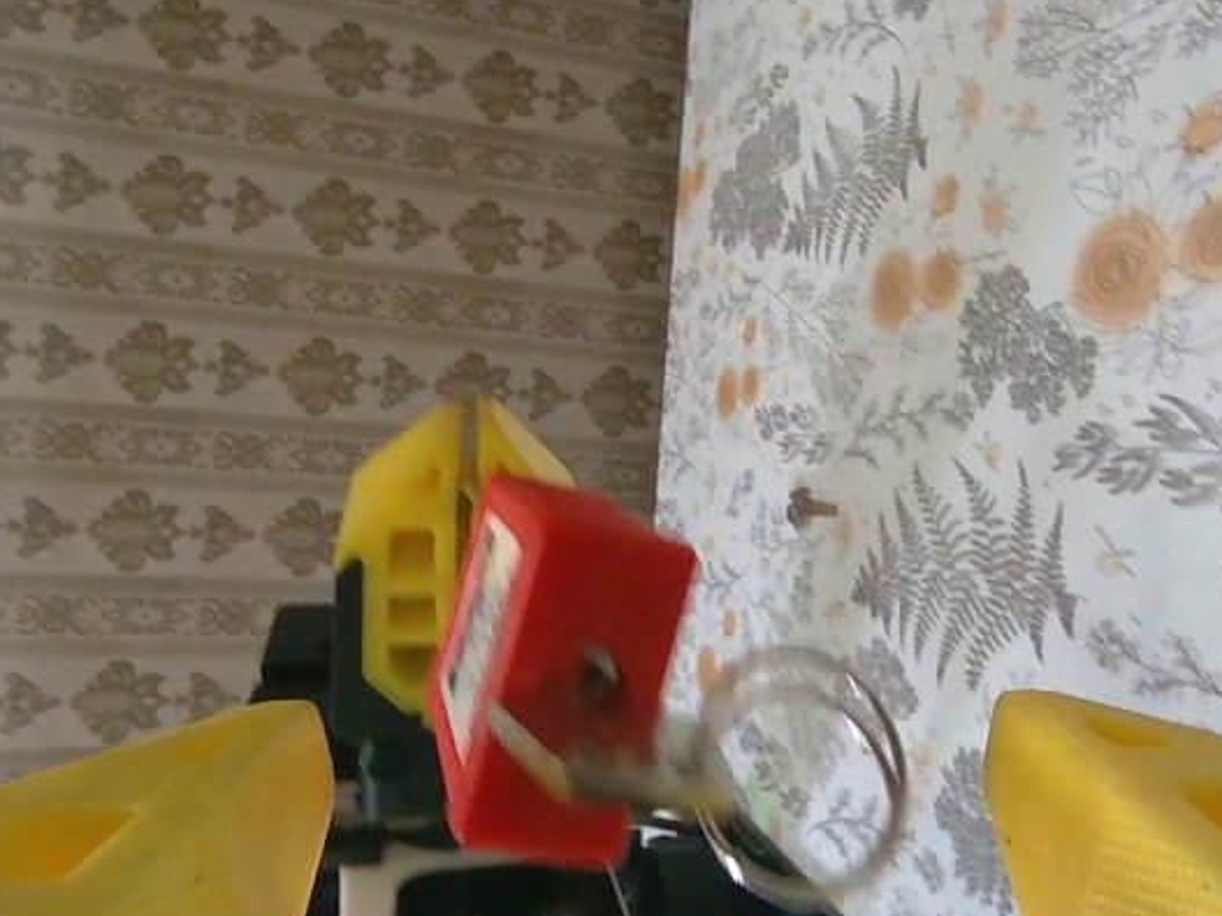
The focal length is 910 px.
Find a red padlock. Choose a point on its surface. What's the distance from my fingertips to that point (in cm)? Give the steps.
Where the fingertips would meet: at (658, 738), depth ≈ 9.3 cm
Red padlock: at (576, 590), depth ≈ 10.5 cm
Forward = object depth − fingertip depth = 10.5 − 9.3 = 1.2 cm
Right of the fingertips ≈ -0.9 cm
Down from the fingertips ≈ -1.3 cm
Total distance = √(forward² + right² + down²) = √(1.2² + (-0.9)² + (-1.3)²) = 2.0 cm
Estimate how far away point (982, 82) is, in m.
0.406
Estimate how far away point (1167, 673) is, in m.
0.290
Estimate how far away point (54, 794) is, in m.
0.071
